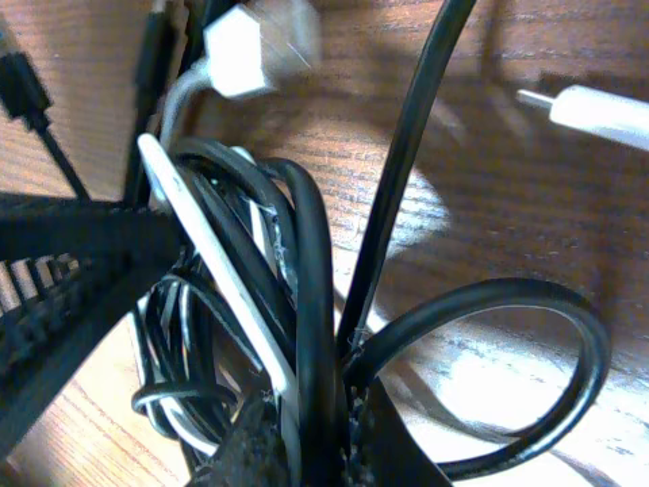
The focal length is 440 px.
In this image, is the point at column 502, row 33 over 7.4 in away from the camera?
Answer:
Nope.
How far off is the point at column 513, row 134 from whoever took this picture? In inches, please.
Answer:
3.5 in.
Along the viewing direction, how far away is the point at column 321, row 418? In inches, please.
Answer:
2.8 in.
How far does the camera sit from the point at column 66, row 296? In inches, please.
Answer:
4.1 in.
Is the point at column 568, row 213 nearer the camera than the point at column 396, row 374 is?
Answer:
Yep.
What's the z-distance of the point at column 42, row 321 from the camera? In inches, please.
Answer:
4.0 in.
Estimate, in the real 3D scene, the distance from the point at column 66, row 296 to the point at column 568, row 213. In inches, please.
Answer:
4.5 in.
